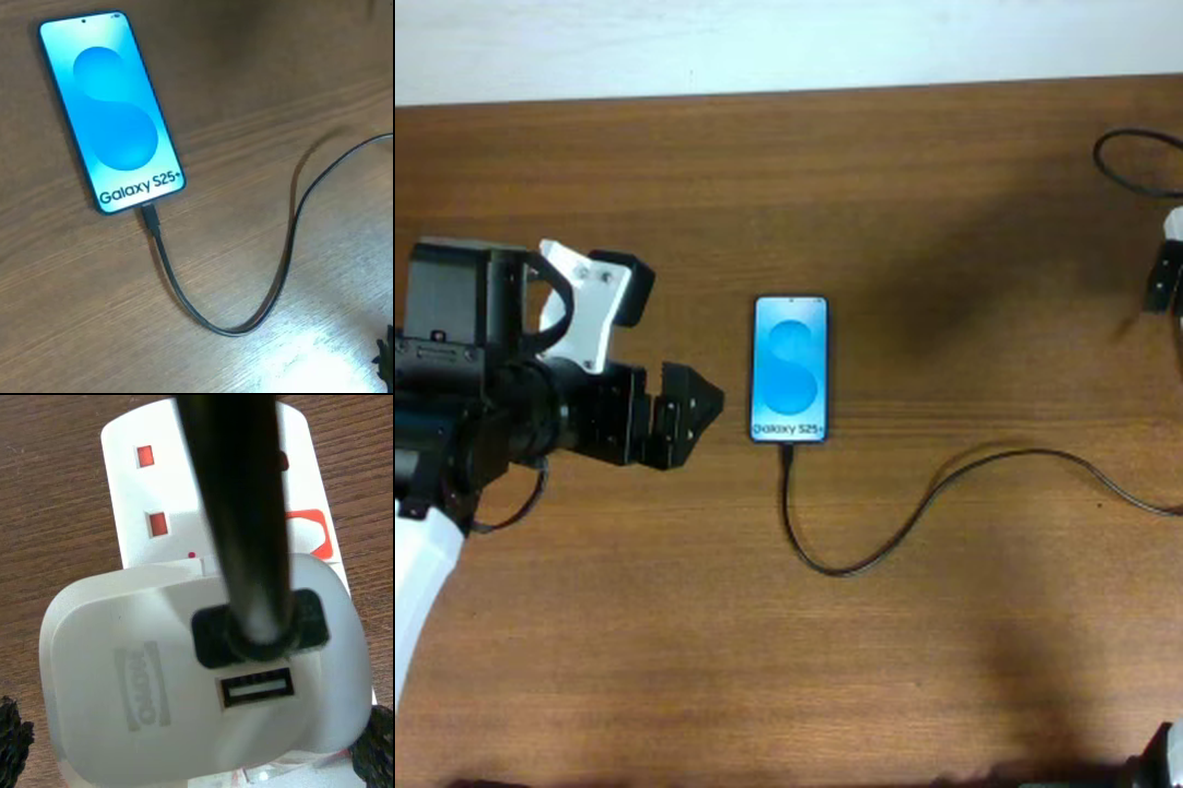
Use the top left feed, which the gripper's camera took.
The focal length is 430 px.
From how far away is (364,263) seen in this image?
42.7cm

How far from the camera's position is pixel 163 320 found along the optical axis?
338 mm

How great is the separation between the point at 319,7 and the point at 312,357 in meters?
0.354

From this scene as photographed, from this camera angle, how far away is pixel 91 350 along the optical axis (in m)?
0.314

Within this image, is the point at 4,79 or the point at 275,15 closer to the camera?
the point at 4,79

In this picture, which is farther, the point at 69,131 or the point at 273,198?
the point at 273,198

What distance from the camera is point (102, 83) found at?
1.125 feet

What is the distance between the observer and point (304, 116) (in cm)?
42.7

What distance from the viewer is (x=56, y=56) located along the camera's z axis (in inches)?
13.06

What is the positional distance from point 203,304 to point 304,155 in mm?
174

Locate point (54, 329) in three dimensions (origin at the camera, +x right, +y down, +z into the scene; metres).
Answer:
(-0.102, 0.095, 0.307)

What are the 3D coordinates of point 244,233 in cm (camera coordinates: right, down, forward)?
(4.2, 3.3, 37.9)

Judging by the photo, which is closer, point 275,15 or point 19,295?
point 19,295

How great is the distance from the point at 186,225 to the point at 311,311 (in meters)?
0.141

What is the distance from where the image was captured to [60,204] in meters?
0.322

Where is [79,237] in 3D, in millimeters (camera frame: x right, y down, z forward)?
(-88, 31, 324)

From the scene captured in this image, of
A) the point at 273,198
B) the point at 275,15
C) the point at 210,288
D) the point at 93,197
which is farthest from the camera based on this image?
the point at 275,15

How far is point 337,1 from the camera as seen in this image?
47.2 cm

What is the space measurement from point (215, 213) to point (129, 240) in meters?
0.078

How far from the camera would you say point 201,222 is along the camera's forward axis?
365 millimetres

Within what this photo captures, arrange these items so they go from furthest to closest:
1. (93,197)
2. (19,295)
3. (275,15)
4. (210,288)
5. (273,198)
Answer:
(275,15) > (273,198) > (210,288) > (93,197) > (19,295)

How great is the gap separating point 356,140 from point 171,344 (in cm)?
27.7

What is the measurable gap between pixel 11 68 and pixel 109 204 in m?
0.127
